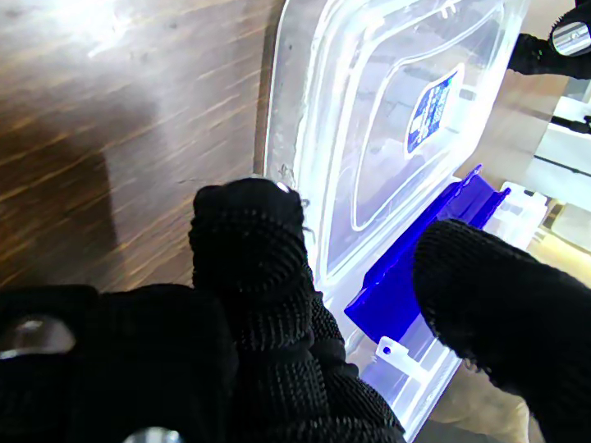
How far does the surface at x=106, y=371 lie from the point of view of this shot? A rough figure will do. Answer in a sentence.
In this image, the depth of the surface at x=106, y=371 is roughly 5cm.
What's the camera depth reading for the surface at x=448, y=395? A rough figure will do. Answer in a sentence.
The z-distance from the camera to the surface at x=448, y=395 is 69cm.
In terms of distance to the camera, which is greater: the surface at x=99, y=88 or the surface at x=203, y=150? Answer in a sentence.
Of the surface at x=99, y=88 and the surface at x=203, y=150, the camera is farther from the surface at x=203, y=150.
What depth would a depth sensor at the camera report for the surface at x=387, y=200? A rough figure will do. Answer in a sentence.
Measured from the camera, the surface at x=387, y=200 is 24cm away.
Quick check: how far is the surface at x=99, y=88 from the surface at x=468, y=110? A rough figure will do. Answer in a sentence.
The straight-line distance between the surface at x=99, y=88 and the surface at x=468, y=110 is 24cm.
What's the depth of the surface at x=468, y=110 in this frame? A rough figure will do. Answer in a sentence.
From where the picture was taken, the surface at x=468, y=110 is about 28cm away.
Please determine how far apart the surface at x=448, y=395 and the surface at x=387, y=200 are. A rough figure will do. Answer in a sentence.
The actual distance between the surface at x=448, y=395 and the surface at x=387, y=200 is close to 54cm.
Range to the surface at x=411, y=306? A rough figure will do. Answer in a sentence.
The distance between the lens and the surface at x=411, y=306 is 23cm.
